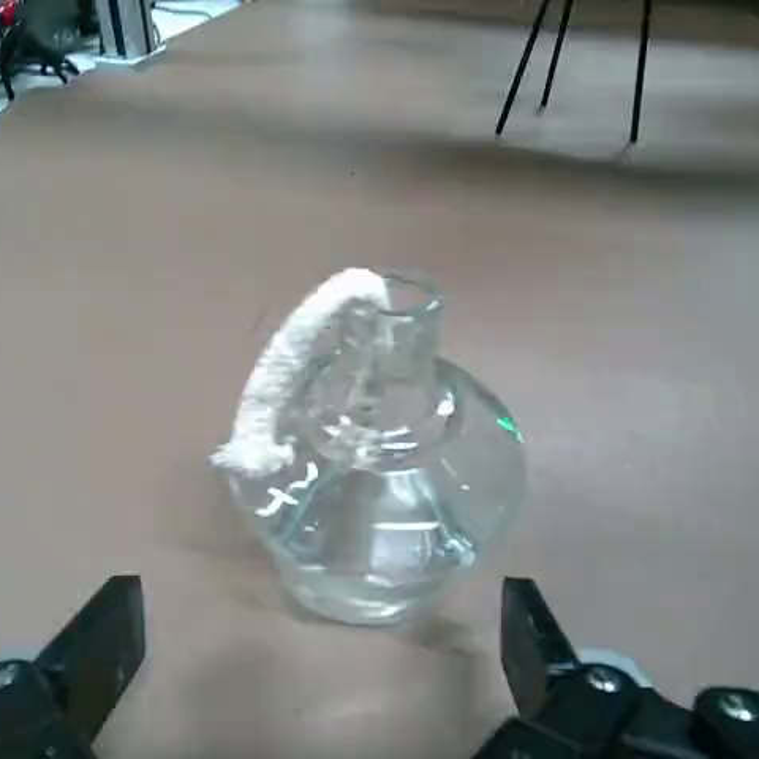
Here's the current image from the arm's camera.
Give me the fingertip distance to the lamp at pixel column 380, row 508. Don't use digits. Twenty-four millimetres
